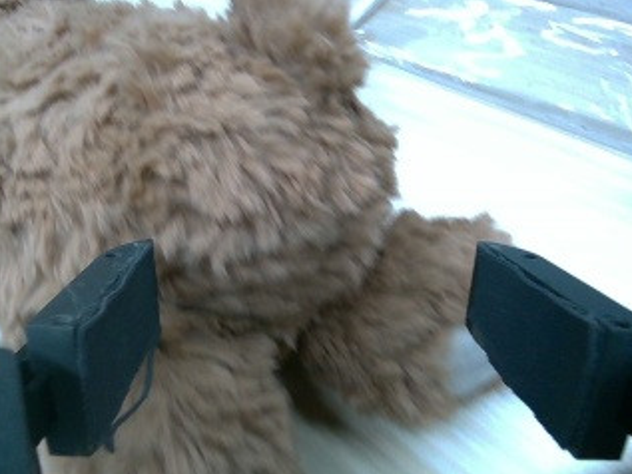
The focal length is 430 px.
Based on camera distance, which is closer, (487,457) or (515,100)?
(487,457)

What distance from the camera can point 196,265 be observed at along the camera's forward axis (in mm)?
103

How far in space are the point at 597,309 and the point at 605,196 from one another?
6.87 inches

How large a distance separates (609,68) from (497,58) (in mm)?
59

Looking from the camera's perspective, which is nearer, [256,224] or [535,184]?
[256,224]

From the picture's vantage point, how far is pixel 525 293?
8.1 centimetres

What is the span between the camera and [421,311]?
0.139 m

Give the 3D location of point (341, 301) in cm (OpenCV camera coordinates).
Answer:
(0.8, 2.1, 14.2)

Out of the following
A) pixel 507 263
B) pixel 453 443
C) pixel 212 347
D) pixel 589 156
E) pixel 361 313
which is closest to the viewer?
pixel 507 263

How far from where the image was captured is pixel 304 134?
0.361ft

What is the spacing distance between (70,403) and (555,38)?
1.045 ft

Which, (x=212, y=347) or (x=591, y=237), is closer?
(x=212, y=347)

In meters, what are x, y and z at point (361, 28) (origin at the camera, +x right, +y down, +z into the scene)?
(0.030, -0.139, 0.293)

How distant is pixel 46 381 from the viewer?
0.191 ft

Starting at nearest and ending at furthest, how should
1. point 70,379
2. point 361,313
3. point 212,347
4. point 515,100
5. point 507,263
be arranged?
point 70,379, point 507,263, point 212,347, point 361,313, point 515,100

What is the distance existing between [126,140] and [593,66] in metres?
0.269

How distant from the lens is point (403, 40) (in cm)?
28.5

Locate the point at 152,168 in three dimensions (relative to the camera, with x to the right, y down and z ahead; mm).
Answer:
(-41, -17, 105)

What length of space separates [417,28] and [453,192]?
0.438 ft

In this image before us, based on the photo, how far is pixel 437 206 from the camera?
21.8cm

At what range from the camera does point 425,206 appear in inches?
8.58

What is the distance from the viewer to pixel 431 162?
232mm

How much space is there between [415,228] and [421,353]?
41 millimetres
